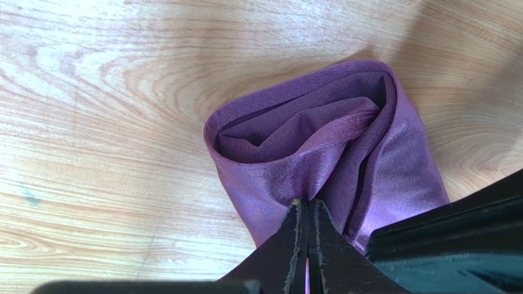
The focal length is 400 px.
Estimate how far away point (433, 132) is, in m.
0.19
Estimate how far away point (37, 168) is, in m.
0.15
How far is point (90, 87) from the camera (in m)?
0.14
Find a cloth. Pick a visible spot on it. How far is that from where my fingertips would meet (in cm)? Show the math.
Where the fingertips would meet: pixel (308, 209), depth: about 14.9 cm
Cloth: pixel (320, 136), depth: about 14.4 cm
Ahead = object depth - fingertip depth = 14.4 - 14.9 = -0.5 cm
Right of the fingertips: about 0.4 cm
Down from the fingertips: about -2.7 cm
Distance = sqrt(ahead^2 + right^2 + down^2) = sqrt((-0.5)^2 + 0.4^2 + (-2.7)^2) = 2.8 cm
